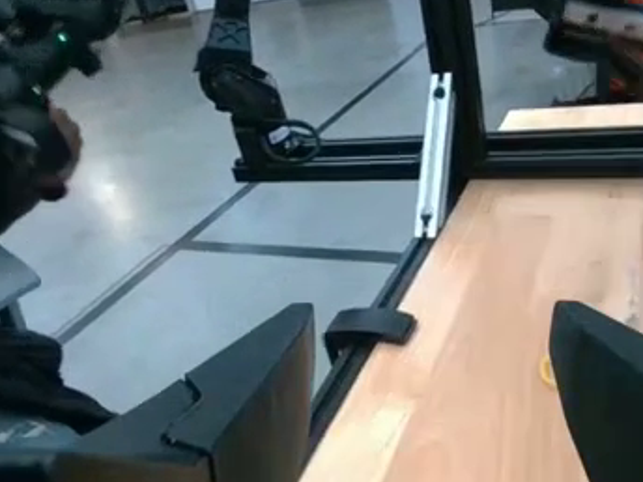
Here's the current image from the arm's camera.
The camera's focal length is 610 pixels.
Of point (128, 55) and point (180, 447), the one with the larger depth is point (128, 55).
The straight-line distance between point (430, 271) and point (215, 241) is 2.12 metres.
In this image, the depth of point (531, 354) is roughly 0.36 metres.
The depth of point (369, 42) is 4.61 metres.
The distance between the camera and point (215, 241) comes out to 2.53 metres.
The range from the camera to point (430, 271) is 0.46 metres.
From the look of it, point (171, 339) is 1.99 metres from the camera.
